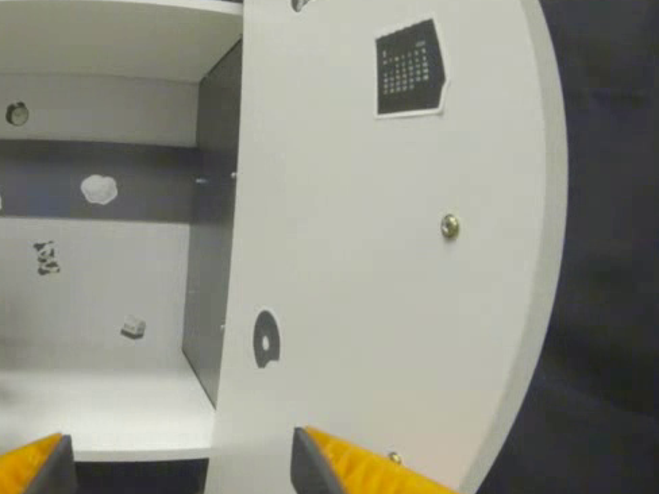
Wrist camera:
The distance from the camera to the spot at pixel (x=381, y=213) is 18.5 centimetres.
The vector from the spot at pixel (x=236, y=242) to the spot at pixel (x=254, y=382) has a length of 12.3 centimetres.
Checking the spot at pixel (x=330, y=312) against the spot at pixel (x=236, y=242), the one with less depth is the spot at pixel (x=330, y=312).
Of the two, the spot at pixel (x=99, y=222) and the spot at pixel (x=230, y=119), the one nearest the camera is the spot at pixel (x=230, y=119).
